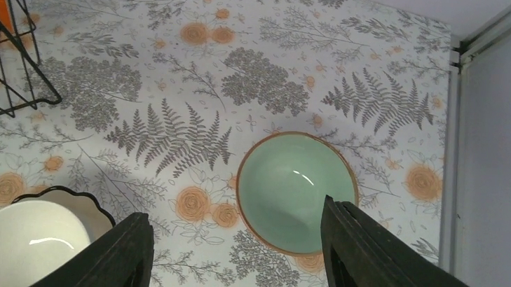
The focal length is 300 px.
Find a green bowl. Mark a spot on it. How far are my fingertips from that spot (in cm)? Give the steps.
Where the fingertips would meet: at (235, 228), depth ~ 9.5 cm
Green bowl: at (295, 171), depth ~ 33.5 cm
Forward = object depth - fingertip depth = 33.5 - 9.5 = 24.0 cm
Right of the fingertips ~ 7.1 cm
Down from the fingertips ~ 2.1 cm
Straight-line distance = sqrt(forward**2 + right**2 + down**2) = sqrt(24.0**2 + 7.1**2 + 2.1**2) = 25.1 cm
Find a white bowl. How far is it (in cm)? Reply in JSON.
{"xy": [31, 236], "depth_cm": 31.8}
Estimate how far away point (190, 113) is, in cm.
39.2
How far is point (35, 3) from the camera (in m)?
0.436
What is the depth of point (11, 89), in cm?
37.2
